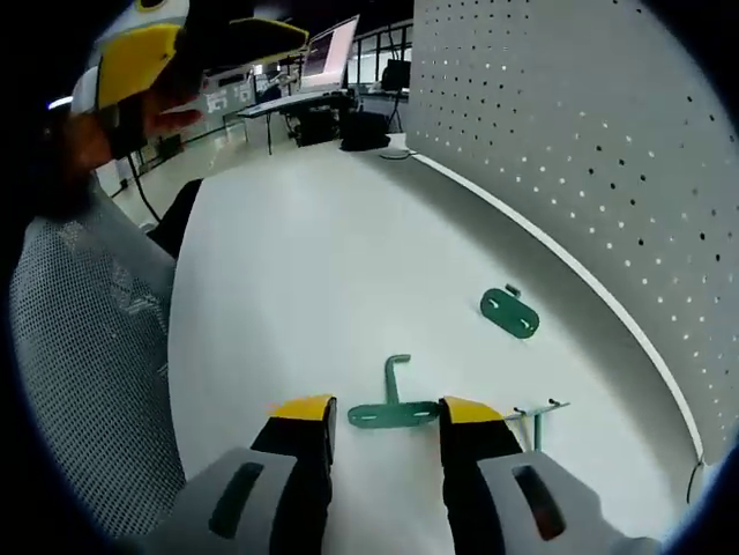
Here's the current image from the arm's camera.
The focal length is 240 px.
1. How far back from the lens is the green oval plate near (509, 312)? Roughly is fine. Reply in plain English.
By my estimate, the green oval plate near (509, 312) is 0.15 m from the camera.
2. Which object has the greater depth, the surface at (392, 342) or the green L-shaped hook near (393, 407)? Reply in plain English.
As for the surface at (392, 342) and the green L-shaped hook near (393, 407), the farther away is the surface at (392, 342).
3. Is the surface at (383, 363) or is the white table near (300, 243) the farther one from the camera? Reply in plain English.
As for the surface at (383, 363) and the white table near (300, 243), the farther away is the white table near (300, 243).
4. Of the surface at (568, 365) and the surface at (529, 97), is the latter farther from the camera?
yes
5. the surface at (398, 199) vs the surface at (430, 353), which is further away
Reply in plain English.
Of the surface at (398, 199) and the surface at (430, 353), the one with the larger depth is the surface at (398, 199).
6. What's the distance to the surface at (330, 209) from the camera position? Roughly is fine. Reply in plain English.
The surface at (330, 209) is at a depth of 0.25 m.
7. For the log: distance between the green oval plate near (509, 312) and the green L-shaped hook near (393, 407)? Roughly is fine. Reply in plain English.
The distance from the green oval plate near (509, 312) to the green L-shaped hook near (393, 407) is 0.10 m.
